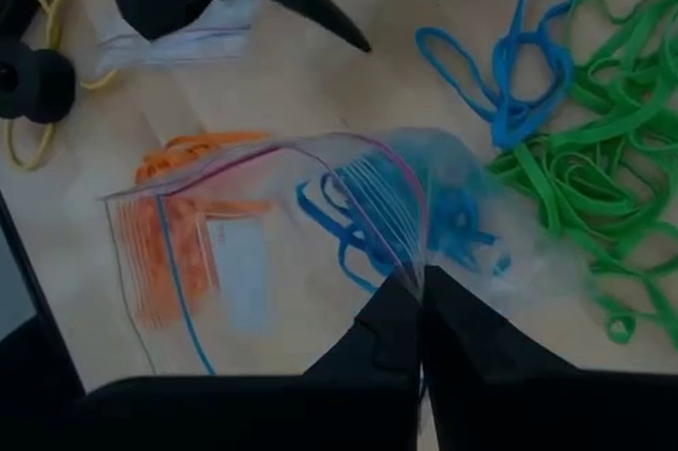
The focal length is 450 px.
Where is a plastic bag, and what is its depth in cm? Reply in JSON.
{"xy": [281, 225], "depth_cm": 29.6}
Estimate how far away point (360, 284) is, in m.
0.271
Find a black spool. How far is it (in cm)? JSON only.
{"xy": [26, 78], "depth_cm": 36.4}
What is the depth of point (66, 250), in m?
0.398
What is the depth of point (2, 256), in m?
0.443
